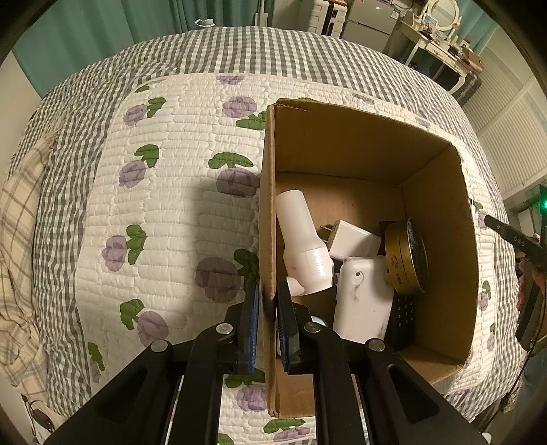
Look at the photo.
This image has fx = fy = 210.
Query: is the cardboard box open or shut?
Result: open at the top
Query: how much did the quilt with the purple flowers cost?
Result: i can't tell what the quilt cost from a photo.
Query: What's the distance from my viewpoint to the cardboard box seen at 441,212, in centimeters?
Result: 15.8cm
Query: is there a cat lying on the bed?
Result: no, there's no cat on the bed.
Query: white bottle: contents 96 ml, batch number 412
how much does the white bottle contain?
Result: the white bottle contains 96 ml.
